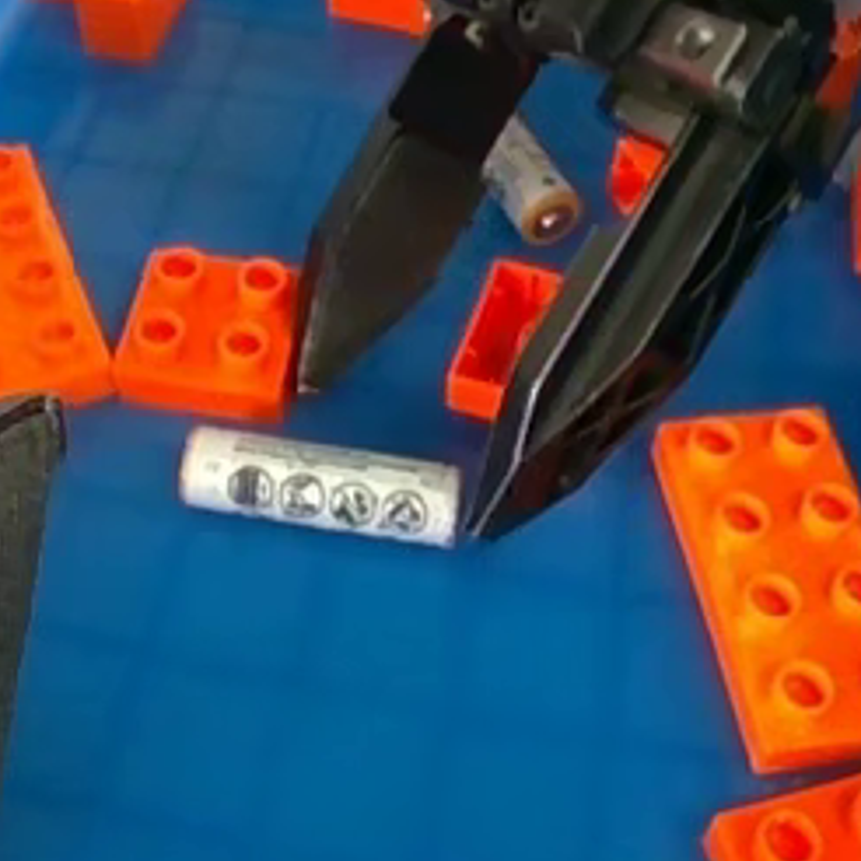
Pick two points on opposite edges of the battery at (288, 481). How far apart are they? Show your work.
Real size ≈ 4.4 cm
Edges: (184, 465), (457, 509)
Size in pixels = √((457 - 184)² + (509 - 465)²) = 277 px
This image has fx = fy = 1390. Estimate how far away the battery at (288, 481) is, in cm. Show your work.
Distance = focal length × real size / size in pixels = 1390 × 4.4 / 277 = 22.1 cm
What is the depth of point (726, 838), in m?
0.19
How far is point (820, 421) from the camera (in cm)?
22.9
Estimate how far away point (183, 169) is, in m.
0.28
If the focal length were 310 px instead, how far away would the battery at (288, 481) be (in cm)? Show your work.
Distance = focal length × real size / size in pixels = 310 × 4.4 / 277 = 4.9 cm
